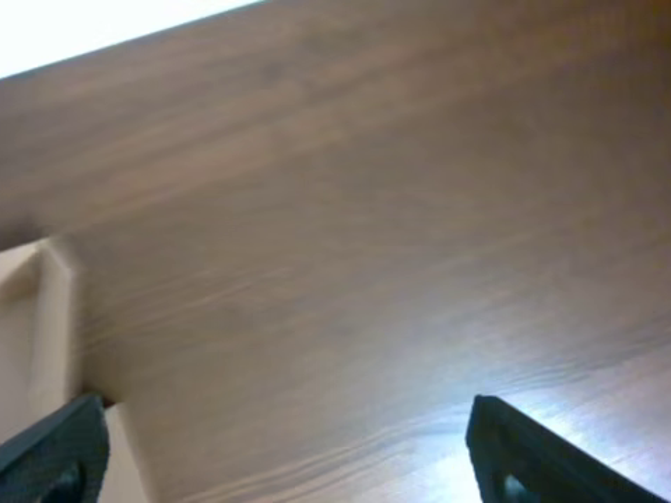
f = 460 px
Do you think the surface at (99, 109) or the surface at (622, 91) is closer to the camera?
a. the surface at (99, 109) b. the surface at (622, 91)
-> a. the surface at (99, 109)
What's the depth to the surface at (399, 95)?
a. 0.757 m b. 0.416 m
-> b. 0.416 m
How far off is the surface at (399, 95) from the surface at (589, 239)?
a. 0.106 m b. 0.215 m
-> b. 0.215 m
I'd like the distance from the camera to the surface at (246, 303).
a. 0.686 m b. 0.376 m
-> b. 0.376 m
